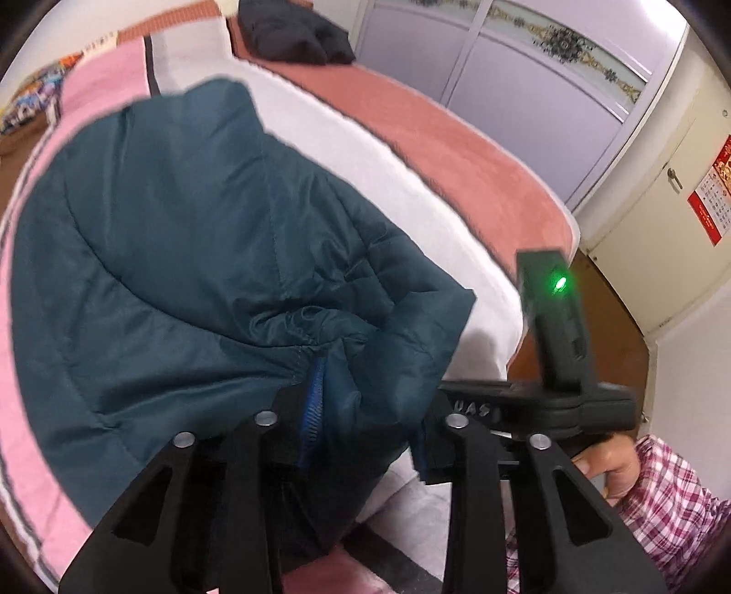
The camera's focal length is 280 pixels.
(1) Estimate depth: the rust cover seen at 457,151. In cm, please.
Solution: about 48.2 centimetres
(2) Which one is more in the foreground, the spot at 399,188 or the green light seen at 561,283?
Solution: the green light seen at 561,283
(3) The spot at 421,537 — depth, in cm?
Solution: about 14.8 centimetres
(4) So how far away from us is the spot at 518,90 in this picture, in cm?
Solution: about 89.4 centimetres
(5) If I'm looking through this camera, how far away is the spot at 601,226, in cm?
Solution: about 105.4 centimetres
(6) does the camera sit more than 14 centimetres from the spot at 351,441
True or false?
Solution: false
